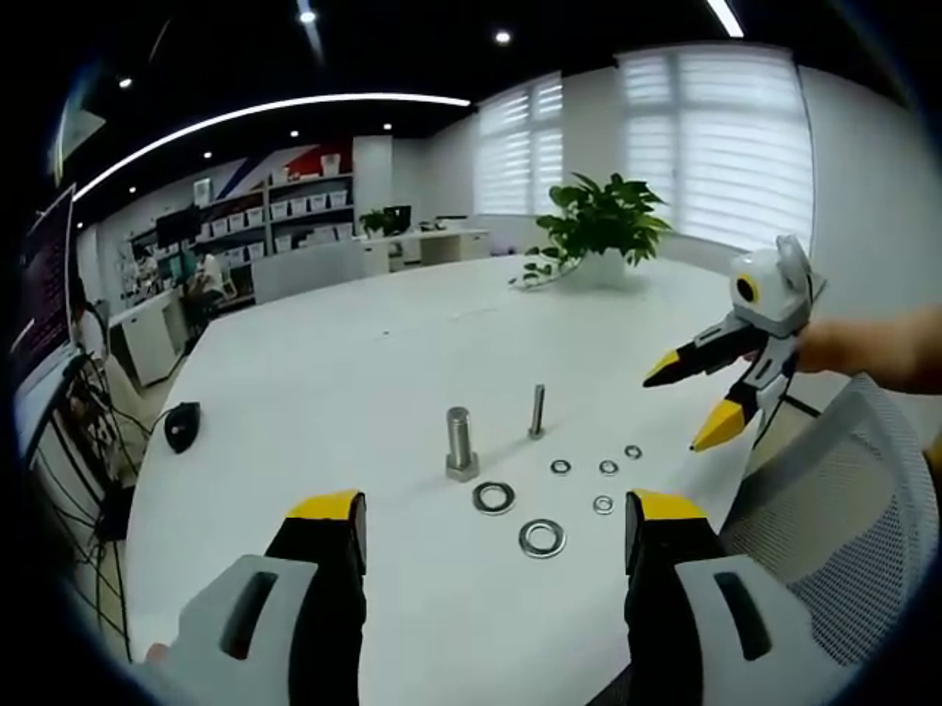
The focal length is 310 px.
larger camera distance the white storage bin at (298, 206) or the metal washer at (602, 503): the white storage bin
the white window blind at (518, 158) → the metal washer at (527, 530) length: 366.4 cm
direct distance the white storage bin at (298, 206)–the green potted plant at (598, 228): 386.7 cm
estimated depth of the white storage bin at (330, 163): 321.6 cm
